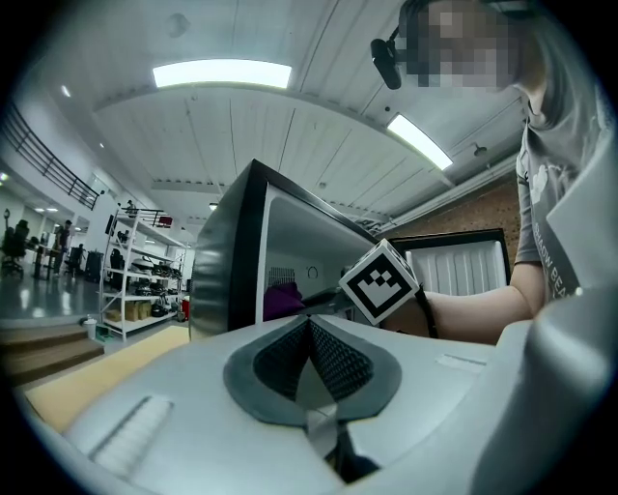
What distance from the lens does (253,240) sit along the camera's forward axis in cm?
11.7

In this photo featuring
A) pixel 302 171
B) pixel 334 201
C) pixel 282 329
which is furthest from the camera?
pixel 334 201

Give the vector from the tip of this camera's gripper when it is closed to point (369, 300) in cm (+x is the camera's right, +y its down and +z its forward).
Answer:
(5.9, 0.7, 3.8)

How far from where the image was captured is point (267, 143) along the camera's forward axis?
5.633 feet

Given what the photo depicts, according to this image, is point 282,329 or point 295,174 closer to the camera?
point 282,329

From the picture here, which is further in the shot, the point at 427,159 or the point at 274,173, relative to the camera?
the point at 427,159

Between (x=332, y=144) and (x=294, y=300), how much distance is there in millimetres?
2146

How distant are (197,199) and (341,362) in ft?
12.03

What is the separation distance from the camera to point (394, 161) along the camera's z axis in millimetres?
1935

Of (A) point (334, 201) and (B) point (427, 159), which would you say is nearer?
(B) point (427, 159)

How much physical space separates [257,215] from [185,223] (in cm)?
485.5

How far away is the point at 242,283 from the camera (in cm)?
10.4

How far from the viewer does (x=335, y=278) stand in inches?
18.67

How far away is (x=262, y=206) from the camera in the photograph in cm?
12.8

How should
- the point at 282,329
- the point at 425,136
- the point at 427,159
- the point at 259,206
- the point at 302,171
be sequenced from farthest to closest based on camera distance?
1. the point at 302,171
2. the point at 427,159
3. the point at 425,136
4. the point at 259,206
5. the point at 282,329

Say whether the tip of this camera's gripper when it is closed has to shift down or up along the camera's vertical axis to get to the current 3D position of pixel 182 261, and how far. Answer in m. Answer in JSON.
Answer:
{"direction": "down", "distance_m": 0.390}

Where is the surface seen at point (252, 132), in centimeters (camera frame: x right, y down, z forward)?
(-71.0, -144.1, 152.8)

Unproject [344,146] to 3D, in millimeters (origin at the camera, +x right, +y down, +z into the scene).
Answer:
(503, -1376, 1770)

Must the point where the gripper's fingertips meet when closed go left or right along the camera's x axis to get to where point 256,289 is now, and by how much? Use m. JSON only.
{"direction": "left", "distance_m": 0.049}

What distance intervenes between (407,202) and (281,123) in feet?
10.47

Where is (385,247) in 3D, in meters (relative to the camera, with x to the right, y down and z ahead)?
(0.084, 0.002, 0.147)

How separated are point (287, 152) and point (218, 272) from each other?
2.25 m

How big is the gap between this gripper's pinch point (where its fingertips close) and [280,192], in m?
0.12

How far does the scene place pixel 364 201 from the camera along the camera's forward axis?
3140mm

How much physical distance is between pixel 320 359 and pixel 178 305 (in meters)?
4.47

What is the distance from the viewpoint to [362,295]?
151mm

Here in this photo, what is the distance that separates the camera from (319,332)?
0.09m
